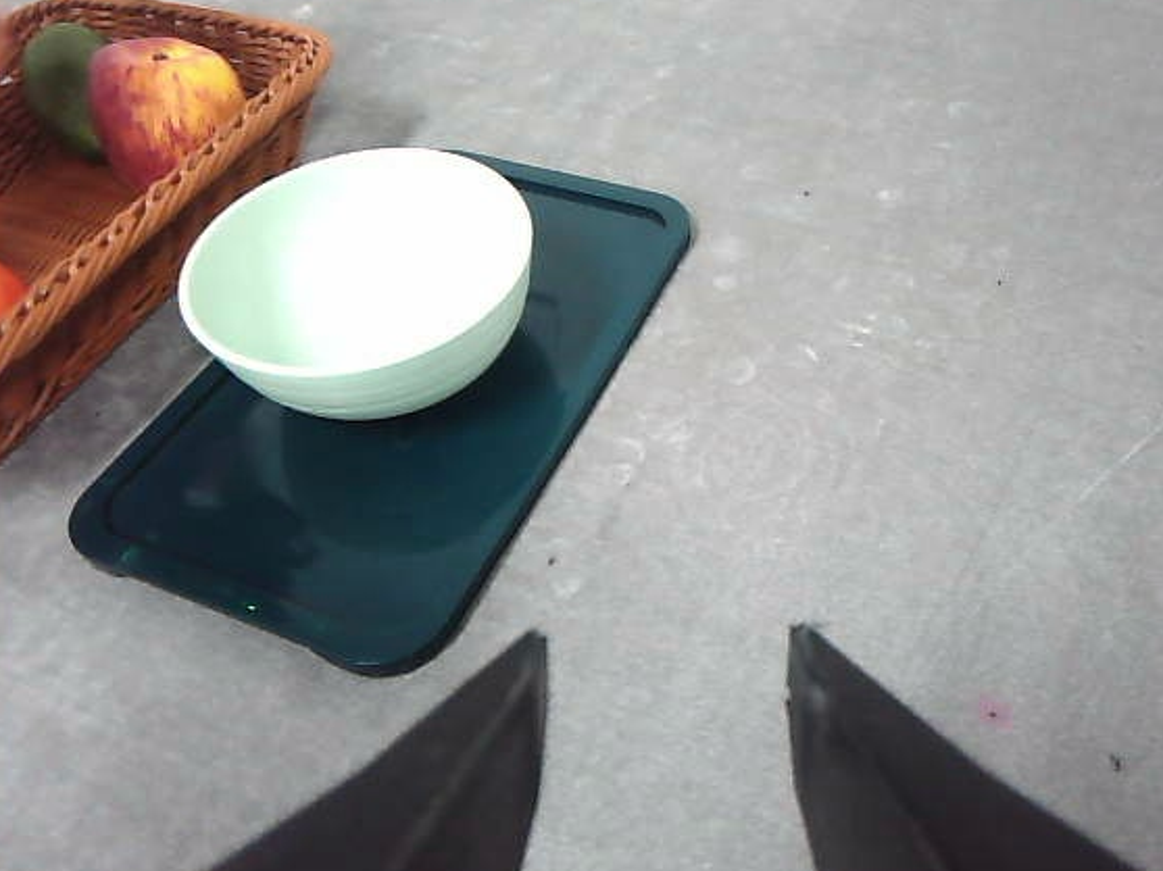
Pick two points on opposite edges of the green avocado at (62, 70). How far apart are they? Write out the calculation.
True span ≈ 5.9 cm
Edge pixels: (60, 137), (64, 23)
Apparent span = √((64 − 60)² + (137 − 23)²) = 114 px
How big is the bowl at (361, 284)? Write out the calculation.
True span ≈ 13.3 cm
Edge pixels: (180, 283), (528, 283)
Apparent span = 528 − 180 = 348 px
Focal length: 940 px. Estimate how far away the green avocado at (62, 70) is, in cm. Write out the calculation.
Depth = focal length × true span / apparent span = 940 × 5.9 / 114 = 48.6 cm
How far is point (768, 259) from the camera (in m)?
0.446
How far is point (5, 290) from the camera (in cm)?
38.1
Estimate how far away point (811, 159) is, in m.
0.494
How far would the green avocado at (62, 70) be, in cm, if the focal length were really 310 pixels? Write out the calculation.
Depth = focal length × true span / apparent span = 310 × 5.9 / 114 = 16.0 cm
